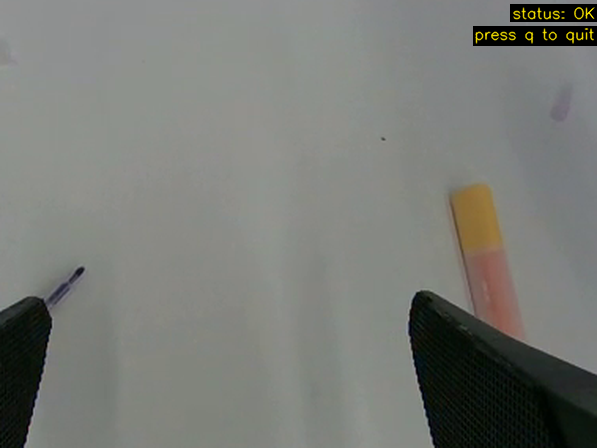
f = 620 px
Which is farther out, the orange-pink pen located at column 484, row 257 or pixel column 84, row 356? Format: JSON {"estimate": "orange-pink pen located at column 484, row 257"}
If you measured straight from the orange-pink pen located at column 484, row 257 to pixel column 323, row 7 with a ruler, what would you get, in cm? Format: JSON {"estimate_cm": 20.2}
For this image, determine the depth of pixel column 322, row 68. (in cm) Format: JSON {"estimate_cm": 41.4}
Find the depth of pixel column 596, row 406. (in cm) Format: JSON {"estimate_cm": 8.6}
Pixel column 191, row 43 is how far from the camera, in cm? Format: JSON {"estimate_cm": 38.4}
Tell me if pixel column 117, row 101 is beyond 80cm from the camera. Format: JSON {"estimate": false}
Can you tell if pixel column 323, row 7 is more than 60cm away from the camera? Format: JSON {"estimate": false}
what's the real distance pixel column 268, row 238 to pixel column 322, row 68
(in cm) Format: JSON {"estimate_cm": 13.2}
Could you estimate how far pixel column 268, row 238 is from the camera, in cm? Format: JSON {"estimate_cm": 35.1}
